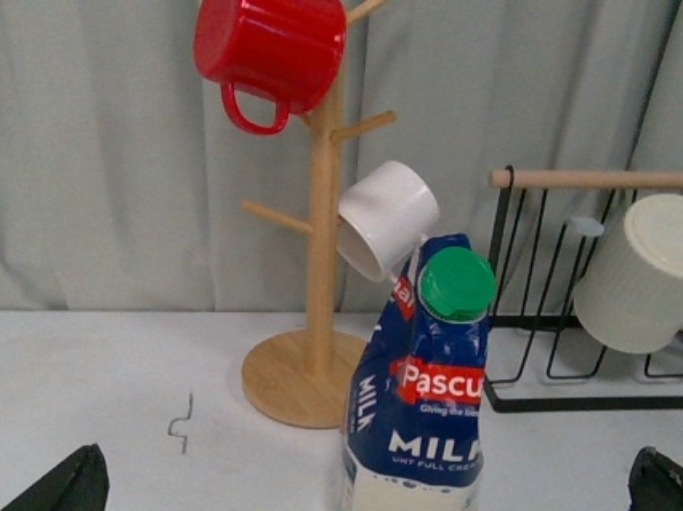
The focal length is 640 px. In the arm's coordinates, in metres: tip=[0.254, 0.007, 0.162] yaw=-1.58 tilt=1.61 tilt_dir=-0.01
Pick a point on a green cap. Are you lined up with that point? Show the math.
Green cap: at (456, 282)
Going straight down, the gripper lands: below the picture
Gap right in the picture ≈ 0.059 m
Gap up in the picture ≈ 0.161 m
Picture right, in the arm's axes = (cos(yaw), sin(yaw)) = (cos(-1.58), sin(-1.58)) = (-0.009, -1.000)
Picture up, in the arm's axes = (-sin(yaw), cos(yaw)) = (1.000, -0.009)
Move = gap right × picture right + gap up × picture up = 0.059 × (-0.009, -1.000) + 0.161 × (1.000, -0.009) = (0.160, -0.060) m
Target = tip + move = (0.254, 0.007) + (0.160, -0.060) = (0.414, -0.053) m
Length of the move = √(0.160² + (-0.060)²) = 0.171 m
Lined up (within 0.02 m)? 0.171 ≥ 0.02, so no
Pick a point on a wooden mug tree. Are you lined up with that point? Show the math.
Wooden mug tree: at (295, 375)
Going straight down, the gripper lands: below the picture
Gap right in the picture ≈ -0.002 m
Gap up in the picture ≈ 0.360 m
Picture right, in the arm's axes = (cos(yaw), sin(yaw)) = (cos(-1.58), sin(-1.58)) = (-0.009, -1.000)
Picture up, in the arm's axes = (-sin(yaw), cos(yaw)) = (1.000, -0.009)
Move = gap right × picture right + gap up × picture up = -0.002 × (-0.009, -1.000) + 0.360 × (1.000, -0.009) = (0.360, -0.001) m
Target = tip + move = (0.254, 0.007) + (0.360, -0.001) = (0.614, 0.006) m
Length of the move = √(0.360² + (-0.001)²) = 0.360 m
Lined up (within 0.02 m)? 0.360 ≥ 0.02, so no
